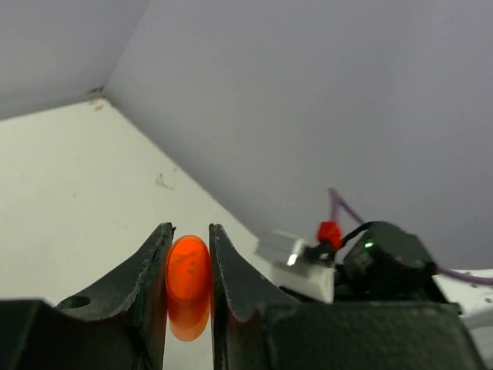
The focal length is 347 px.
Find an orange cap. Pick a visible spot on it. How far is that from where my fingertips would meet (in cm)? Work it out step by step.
Where the fingertips would meet: pixel (195, 228), depth ≈ 14.8 cm
Orange cap: pixel (189, 276), depth ≈ 11.5 cm
Forward = object depth - fingertip depth = 11.5 - 14.8 = -3.3 cm
Right of the fingertips ≈ 0.0 cm
Down from the fingertips ≈ 1.1 cm
Distance = √(forward² + right² + down²) = √((-3.3)² + 0.0² + 1.1²) = 3.5 cm
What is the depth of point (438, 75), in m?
0.627
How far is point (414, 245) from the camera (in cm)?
32.5
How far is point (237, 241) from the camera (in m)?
0.750
